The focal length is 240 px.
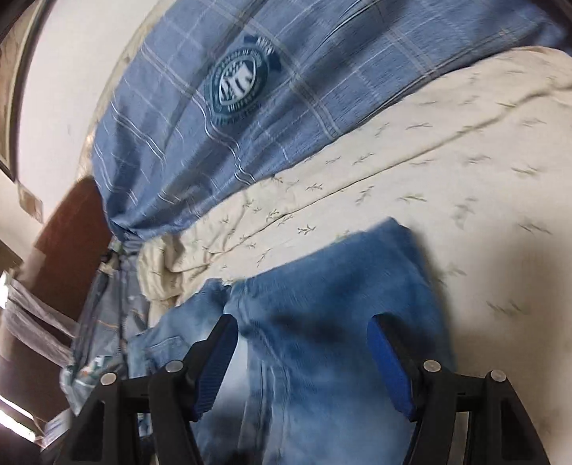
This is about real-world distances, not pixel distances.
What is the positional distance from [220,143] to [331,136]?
0.176 meters

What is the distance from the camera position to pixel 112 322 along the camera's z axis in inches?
16.18

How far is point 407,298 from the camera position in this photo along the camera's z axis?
0.122 m

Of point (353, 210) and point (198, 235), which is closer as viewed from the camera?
point (353, 210)

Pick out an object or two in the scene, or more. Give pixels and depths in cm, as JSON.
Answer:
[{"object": "leaf-print sheet", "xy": [494, 210], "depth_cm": 12.1}, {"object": "pillow", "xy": [236, 111], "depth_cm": 33.2}, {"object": "jeans", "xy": [336, 290], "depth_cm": 15.6}]

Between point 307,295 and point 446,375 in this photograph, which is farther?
point 307,295

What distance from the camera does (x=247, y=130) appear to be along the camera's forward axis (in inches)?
13.64

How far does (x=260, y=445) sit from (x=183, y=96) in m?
0.501

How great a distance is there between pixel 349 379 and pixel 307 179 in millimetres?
246

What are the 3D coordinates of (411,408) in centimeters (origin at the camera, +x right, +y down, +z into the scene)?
(4.1, 5.7, 5.7)

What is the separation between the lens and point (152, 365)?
0.268 meters

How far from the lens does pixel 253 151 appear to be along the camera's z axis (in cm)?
36.0

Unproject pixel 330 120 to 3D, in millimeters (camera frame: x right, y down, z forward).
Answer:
(59, -154, 307)

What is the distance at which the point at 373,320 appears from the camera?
0.110 metres

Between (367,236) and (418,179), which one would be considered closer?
(367,236)

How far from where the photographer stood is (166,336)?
0.279m

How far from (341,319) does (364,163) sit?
174 mm

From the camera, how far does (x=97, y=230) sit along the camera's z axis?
2.625ft
